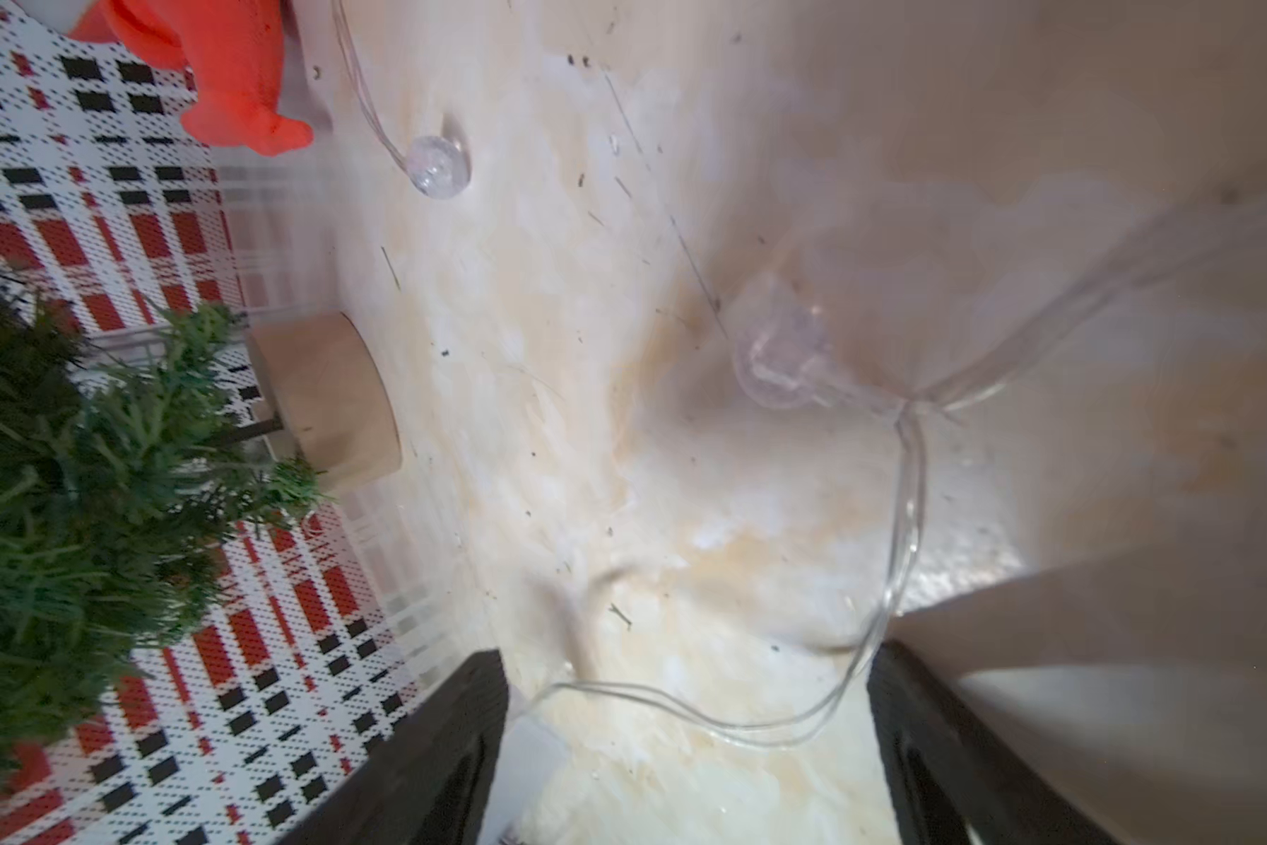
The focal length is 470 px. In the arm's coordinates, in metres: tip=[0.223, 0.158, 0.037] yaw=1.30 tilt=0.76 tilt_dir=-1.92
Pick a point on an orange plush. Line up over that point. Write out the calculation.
Orange plush: pixel (214, 37)
Where the gripper would land: (778, 598)
Gap right in the picture ≈ -0.256 m
Gap up in the picture ≈ 0.141 m
Picture right, in the arm's axes = (cos(yaw), sin(yaw)) = (cos(1.30), sin(1.30)) = (0.267, 0.964)
Picture up, in the arm's axes = (-sin(yaw), cos(yaw)) = (-0.964, 0.267)
Move = gap right * picture right + gap up * picture up = -0.256 * (0.267, 0.964) + 0.141 * (-0.964, 0.267) = (-0.204, -0.209) m
Target = tip + move = (0.223, 0.158) + (-0.204, -0.209) = (0.019, -0.051) m
Length of the move = sqrt((-0.204)^2 + (-0.209)^2) = 0.292 m
Lined up before the move (within 0.02 m)? 0.292 >= 0.02, so no
